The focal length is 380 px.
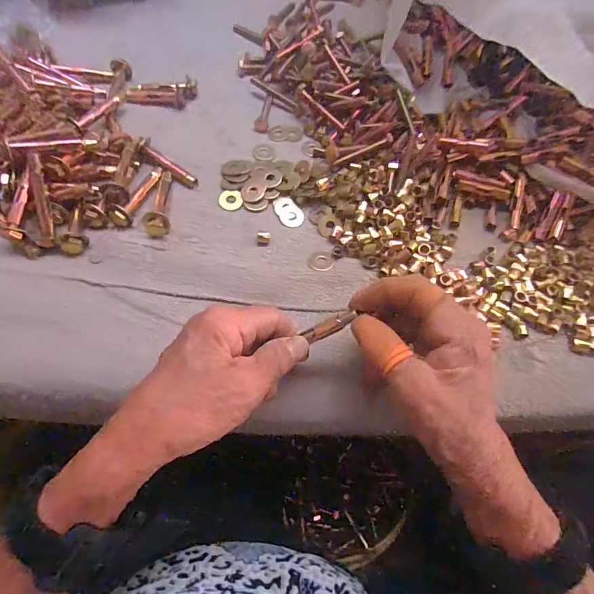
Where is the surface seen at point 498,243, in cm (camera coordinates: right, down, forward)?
(17.6, -4.7, 33.1)

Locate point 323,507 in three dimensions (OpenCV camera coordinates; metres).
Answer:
(0.030, 0.240, 0.433)

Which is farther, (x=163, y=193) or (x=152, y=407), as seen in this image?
(x=163, y=193)

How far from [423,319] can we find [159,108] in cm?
32.6

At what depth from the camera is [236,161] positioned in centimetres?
35.3

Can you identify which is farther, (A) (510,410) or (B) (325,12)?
(B) (325,12)

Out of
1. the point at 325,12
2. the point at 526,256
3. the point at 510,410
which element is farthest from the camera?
the point at 325,12

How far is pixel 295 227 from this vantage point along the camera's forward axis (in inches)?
12.87

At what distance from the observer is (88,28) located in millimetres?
408

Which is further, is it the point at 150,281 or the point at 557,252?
the point at 557,252

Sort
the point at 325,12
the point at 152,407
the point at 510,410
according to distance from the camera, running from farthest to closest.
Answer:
the point at 325,12 → the point at 510,410 → the point at 152,407

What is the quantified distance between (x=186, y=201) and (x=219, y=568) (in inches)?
11.24

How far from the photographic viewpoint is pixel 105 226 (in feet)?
0.984

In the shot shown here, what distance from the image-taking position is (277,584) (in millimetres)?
266

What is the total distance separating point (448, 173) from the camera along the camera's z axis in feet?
1.142

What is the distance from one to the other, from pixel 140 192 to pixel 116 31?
237 mm

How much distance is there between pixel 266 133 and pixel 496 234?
0.770 ft

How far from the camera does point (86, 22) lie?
41.2 centimetres

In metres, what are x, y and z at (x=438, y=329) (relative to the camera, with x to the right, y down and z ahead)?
(0.076, 0.017, 0.205)

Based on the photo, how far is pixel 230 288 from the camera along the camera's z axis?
0.287m

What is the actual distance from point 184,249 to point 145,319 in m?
0.066

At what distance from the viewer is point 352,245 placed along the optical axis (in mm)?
315

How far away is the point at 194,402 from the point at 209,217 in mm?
183
